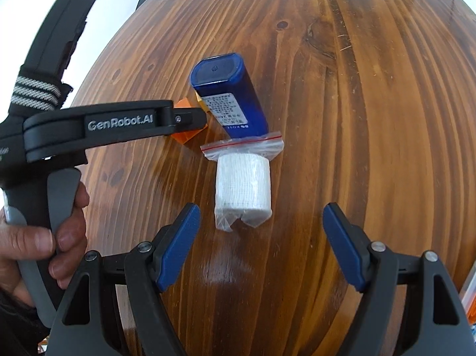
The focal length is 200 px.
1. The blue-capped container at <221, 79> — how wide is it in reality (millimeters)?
25 millimeters
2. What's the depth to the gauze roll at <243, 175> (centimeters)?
12.1 centimeters
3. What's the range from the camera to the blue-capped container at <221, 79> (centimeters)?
8.6 centimeters
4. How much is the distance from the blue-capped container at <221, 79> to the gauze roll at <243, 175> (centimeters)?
5.8 centimeters
